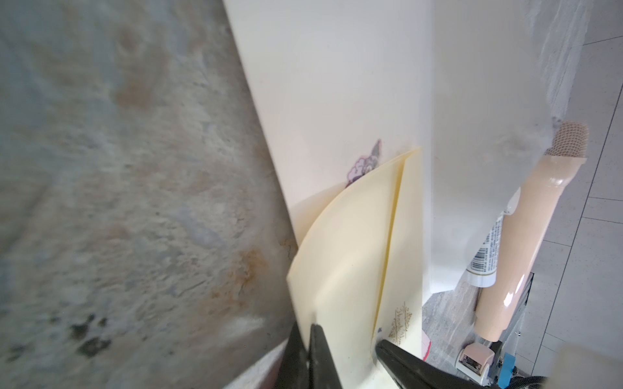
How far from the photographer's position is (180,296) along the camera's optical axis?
0.068 m

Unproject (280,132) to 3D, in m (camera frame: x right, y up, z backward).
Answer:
(-0.007, 0.024, -0.073)

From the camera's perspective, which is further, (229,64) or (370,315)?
(370,315)

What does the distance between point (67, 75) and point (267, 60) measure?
47mm

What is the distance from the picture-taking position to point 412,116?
109mm

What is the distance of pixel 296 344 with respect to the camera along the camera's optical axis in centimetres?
7.6

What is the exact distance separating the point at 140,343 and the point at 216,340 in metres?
0.023

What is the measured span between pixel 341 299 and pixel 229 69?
102 millimetres

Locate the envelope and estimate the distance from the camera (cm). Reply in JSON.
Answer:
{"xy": [323, 101], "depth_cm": 7.8}

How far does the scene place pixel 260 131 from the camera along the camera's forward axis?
0.230 feet

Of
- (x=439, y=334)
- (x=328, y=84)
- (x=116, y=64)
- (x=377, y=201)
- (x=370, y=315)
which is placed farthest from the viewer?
(x=439, y=334)

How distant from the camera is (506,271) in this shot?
0.243 meters

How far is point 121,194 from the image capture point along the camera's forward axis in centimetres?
5.5

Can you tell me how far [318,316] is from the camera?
0.101 m

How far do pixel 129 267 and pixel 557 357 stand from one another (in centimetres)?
85.1

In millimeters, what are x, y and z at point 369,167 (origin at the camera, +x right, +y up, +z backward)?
(31, 17, -100)

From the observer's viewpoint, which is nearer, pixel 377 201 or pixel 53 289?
pixel 53 289

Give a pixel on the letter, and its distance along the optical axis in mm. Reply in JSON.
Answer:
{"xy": [356, 250], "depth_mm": 108}

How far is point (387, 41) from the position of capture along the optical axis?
0.291ft
